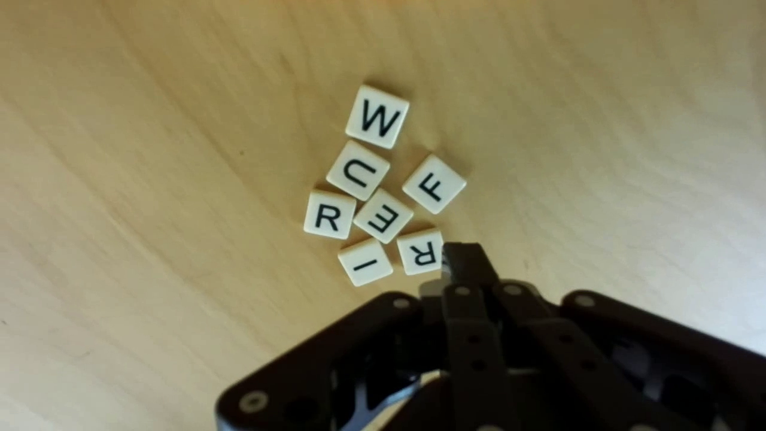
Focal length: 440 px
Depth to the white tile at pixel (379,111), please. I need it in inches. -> Depth: 6 inches.
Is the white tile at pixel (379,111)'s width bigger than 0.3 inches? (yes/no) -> yes
